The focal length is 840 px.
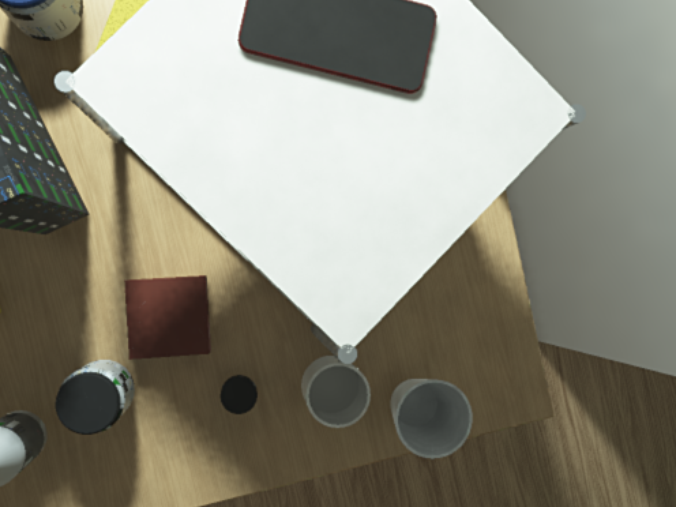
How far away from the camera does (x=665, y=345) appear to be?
44.41 inches

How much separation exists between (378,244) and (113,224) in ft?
1.27

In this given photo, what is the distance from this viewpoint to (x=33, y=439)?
889 mm

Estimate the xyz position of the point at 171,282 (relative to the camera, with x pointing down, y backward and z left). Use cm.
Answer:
(3.2, -92.5, 18.3)

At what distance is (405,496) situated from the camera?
165.6cm

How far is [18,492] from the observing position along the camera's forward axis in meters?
0.94

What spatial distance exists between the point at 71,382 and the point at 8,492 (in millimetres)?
194

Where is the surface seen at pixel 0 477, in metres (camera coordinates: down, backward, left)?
(0.217, -0.819, 0.327)

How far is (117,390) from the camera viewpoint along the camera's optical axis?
861mm

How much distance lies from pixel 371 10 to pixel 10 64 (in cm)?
44.0

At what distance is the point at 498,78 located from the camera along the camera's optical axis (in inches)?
28.06

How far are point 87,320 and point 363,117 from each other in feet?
1.44

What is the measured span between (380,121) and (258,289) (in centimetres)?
33.8

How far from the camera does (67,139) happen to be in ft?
3.13

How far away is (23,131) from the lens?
0.80 m

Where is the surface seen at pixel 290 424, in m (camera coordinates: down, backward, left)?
(0.199, -0.976, 0.055)

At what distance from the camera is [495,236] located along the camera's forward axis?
1006 millimetres
